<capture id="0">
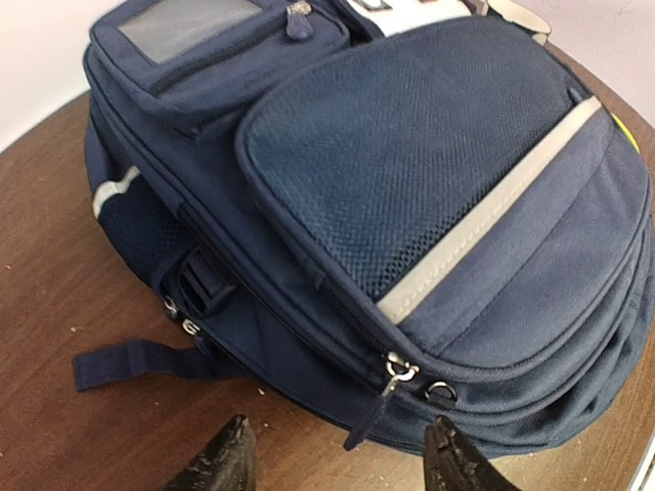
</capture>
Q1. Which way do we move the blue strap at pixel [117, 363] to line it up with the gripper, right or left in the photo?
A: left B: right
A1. B

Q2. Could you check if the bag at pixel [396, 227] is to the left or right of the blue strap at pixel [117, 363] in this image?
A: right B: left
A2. A

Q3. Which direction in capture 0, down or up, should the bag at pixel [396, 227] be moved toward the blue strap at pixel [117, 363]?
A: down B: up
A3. A

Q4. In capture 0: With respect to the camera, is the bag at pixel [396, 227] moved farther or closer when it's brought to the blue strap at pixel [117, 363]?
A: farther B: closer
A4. A

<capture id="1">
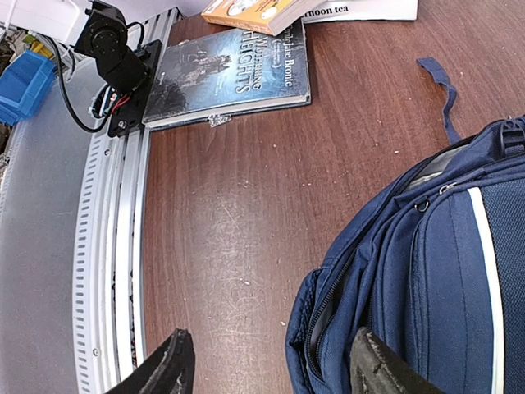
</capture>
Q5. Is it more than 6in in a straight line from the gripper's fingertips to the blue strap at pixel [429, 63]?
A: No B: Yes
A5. B

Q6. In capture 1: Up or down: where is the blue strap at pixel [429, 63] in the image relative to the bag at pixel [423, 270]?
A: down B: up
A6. B

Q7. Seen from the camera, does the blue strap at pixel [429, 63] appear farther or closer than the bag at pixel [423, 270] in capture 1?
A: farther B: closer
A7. A

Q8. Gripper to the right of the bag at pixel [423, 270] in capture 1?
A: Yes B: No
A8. B

